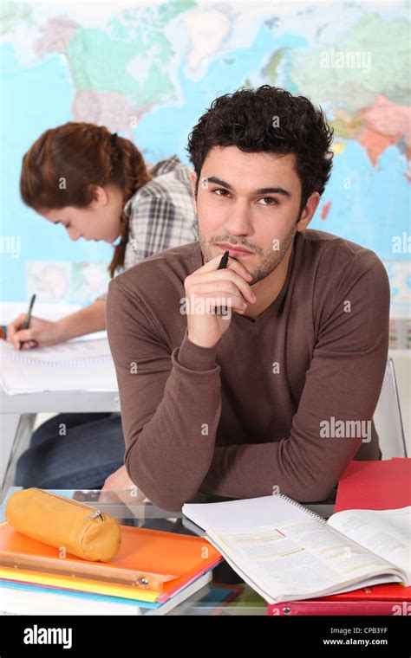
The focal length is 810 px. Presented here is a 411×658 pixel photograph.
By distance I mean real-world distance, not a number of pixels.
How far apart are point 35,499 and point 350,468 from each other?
0.53m

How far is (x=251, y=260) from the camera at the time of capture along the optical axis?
134 centimetres

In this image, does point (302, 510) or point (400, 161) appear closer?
point (302, 510)

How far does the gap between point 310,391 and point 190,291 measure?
10.5 inches

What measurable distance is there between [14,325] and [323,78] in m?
1.78

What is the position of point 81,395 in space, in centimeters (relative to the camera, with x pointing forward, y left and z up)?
(185, 28, -15)

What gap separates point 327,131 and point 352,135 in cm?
184

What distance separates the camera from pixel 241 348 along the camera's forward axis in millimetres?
1446

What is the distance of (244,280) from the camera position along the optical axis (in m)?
1.29

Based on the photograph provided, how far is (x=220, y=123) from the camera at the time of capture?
4.51 feet

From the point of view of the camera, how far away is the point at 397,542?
3.22 feet

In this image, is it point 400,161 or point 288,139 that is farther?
point 400,161

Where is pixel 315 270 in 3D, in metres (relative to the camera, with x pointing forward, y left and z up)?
(1.47, -0.20, 0.11)

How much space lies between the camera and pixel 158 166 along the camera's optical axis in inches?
96.7

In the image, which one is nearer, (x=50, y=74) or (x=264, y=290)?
(x=264, y=290)

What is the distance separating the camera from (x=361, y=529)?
101 centimetres

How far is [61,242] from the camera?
3293 mm

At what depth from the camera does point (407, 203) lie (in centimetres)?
326

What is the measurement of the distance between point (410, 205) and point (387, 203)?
0.10m

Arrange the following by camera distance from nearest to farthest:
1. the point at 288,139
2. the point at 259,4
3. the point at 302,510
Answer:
the point at 302,510 < the point at 288,139 < the point at 259,4

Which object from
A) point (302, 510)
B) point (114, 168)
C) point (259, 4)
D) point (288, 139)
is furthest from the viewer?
point (259, 4)

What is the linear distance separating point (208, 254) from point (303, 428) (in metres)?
0.33

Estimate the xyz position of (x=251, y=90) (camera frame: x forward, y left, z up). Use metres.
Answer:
(1.47, -0.08, 0.43)
